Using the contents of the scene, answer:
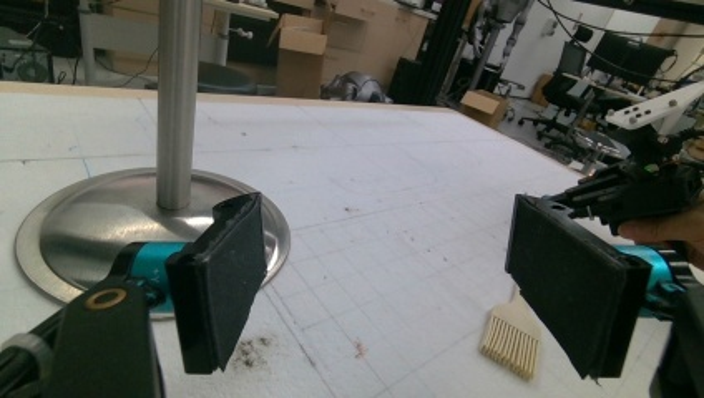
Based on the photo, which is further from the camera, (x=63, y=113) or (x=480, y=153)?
(x=480, y=153)

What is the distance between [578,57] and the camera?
350.2cm

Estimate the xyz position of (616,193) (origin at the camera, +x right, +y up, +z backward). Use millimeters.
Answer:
(242, 5, -328)

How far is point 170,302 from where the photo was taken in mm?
72

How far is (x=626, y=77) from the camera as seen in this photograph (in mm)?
3320

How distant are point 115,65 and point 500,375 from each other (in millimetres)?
2755

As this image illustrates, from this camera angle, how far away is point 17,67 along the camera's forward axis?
4.283 ft

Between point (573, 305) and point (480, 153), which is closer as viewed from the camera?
point (573, 305)

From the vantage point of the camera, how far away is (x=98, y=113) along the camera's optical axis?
1.120ft

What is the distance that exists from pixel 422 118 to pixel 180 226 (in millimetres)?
512

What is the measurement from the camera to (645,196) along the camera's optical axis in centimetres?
31.6

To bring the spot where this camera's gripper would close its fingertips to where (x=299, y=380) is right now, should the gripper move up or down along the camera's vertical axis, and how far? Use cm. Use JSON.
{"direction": "down", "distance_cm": 7.8}

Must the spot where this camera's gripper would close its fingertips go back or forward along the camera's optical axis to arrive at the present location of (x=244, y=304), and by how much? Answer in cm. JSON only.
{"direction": "back", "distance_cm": 3.0}

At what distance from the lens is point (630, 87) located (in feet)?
11.538

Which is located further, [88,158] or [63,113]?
[63,113]

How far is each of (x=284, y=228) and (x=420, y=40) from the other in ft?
11.867

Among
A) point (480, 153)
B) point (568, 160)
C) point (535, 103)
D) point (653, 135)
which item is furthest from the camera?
point (535, 103)

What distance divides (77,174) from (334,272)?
193mm

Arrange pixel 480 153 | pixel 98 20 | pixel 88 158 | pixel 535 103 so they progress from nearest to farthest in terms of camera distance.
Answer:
pixel 88 158, pixel 480 153, pixel 98 20, pixel 535 103

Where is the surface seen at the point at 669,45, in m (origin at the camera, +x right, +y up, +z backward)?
(3.072, 1.483, -3.465)

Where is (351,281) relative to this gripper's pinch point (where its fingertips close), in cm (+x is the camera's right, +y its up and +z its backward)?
(-1.0, -4.6, -12.1)

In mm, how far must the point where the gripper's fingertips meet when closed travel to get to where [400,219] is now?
208

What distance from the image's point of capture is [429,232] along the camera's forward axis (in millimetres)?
311

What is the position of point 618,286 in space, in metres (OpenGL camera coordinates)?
(0.048, -0.016, -0.065)

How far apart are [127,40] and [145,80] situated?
0.593 m

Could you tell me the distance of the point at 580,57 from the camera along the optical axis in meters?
3.490

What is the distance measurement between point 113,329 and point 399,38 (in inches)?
140.07
